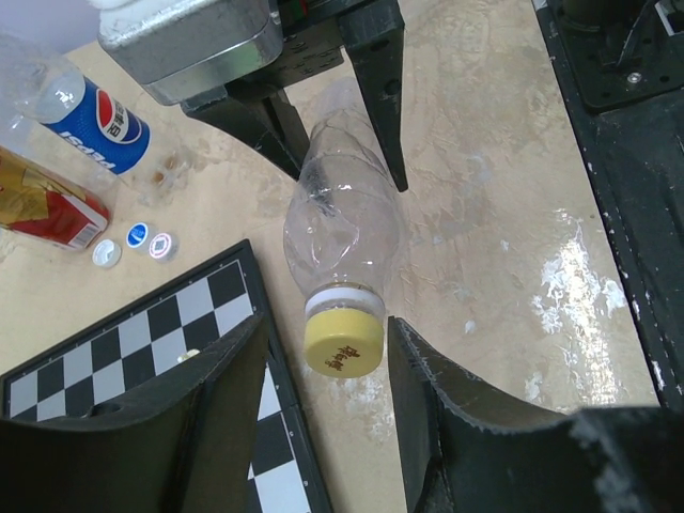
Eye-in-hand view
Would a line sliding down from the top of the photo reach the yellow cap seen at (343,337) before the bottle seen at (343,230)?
No
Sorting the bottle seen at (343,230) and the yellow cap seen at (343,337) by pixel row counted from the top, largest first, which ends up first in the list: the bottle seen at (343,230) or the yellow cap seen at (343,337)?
The yellow cap
